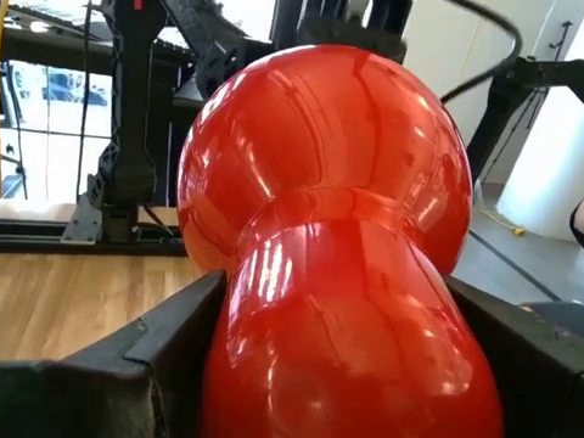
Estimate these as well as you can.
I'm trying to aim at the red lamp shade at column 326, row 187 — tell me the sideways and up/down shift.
The gripper is lined up with the red lamp shade once it moves 0 mm to the right and 30 mm up.
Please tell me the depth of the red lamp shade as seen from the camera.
In camera coordinates, the red lamp shade has a depth of 99 mm.
